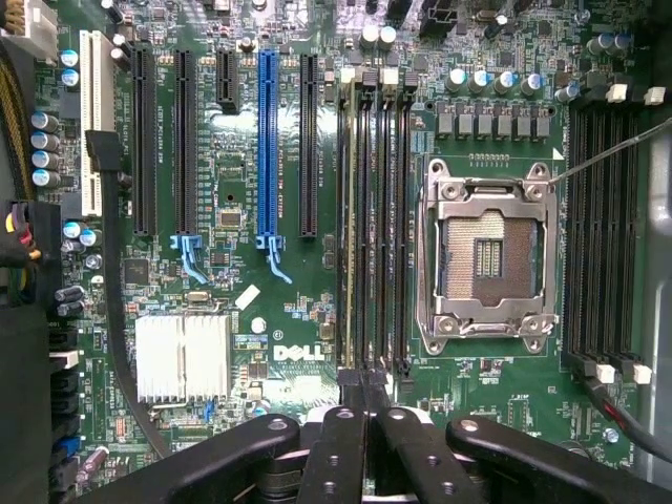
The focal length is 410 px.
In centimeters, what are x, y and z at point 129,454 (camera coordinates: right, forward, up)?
(-10.6, 21.2, -10.2)

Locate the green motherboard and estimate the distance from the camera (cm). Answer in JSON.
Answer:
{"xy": [240, 158], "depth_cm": 21.0}

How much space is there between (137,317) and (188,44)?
0.141 meters

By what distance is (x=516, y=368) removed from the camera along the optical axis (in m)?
0.224

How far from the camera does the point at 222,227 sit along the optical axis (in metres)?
0.210

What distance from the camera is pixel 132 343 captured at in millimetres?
210

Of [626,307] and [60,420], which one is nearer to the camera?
[60,420]

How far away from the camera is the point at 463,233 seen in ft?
0.709

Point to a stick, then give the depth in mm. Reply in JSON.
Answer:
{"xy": [350, 232], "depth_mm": 211}

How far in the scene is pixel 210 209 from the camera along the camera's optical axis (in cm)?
21.0

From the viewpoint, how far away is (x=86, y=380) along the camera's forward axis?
0.209m

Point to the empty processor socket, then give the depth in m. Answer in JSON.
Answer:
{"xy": [485, 258], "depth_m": 0.218}

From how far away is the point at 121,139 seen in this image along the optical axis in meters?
0.206

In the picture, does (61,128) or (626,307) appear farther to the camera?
(626,307)

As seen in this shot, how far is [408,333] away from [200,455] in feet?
0.486

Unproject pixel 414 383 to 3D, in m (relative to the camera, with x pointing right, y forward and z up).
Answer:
(0.042, 0.220, -0.067)

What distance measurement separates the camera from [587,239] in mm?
222

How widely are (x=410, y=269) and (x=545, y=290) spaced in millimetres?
75

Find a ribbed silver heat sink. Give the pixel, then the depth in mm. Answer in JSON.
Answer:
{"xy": [184, 356], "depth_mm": 203}

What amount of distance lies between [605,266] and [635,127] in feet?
0.251

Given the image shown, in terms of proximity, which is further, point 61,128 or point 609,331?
point 609,331
